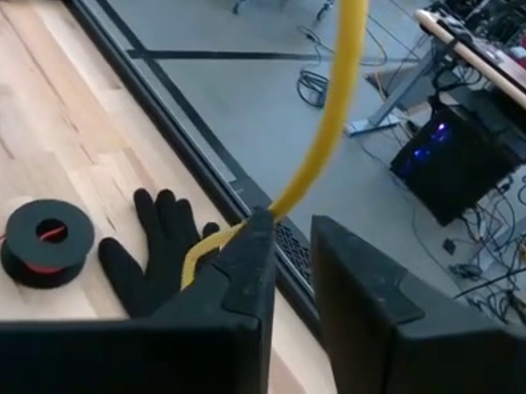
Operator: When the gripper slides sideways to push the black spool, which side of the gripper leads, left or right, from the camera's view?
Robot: left
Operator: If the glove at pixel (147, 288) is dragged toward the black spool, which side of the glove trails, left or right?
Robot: right
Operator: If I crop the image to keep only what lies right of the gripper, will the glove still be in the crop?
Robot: no
